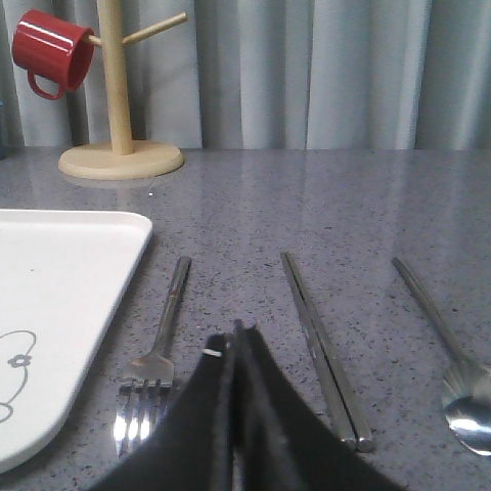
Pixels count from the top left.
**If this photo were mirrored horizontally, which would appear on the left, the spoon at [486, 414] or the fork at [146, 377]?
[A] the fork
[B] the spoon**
[B]

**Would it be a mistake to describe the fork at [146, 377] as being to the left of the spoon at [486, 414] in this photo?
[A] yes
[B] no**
[B]

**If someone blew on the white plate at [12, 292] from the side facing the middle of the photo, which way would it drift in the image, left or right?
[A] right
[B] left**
[B]

